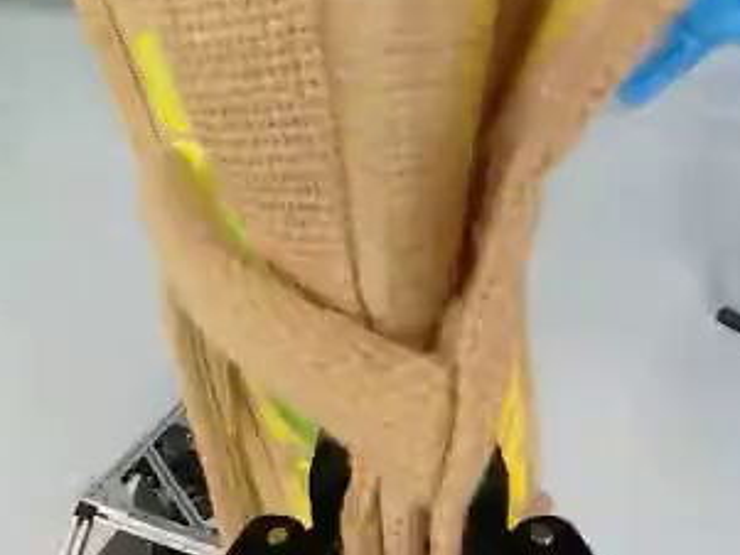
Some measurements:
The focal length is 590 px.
Prompt: Please report the distance between the lens and the spot at (x=138, y=241). Use m. Number only.
Response: 1.24

Prompt: the depth at the spot at (x=689, y=433)? Use m. Number only.
Response: 1.25

Prompt: Camera-to-spot at (x=133, y=357) range? Use m. Number only.
Response: 1.28

Prompt: Give me the range from the camera to the spot at (x=133, y=379). Use m. Number only.
Response: 1.28

Prompt: Guess how far the spot at (x=574, y=440) is from the lens. Use m. Number only.
Response: 1.26

Prompt: What's the z-distance of the spot at (x=603, y=251) from the camera? Use m. Number only.
Response: 1.19

Prompt: dist the spot at (x=146, y=354) to the spot at (x=133, y=357)? Use m. Number only.
Response: 0.03

Prompt: What distance separates the spot at (x=146, y=354) from the camera? Use m. Number only.
Response: 1.27

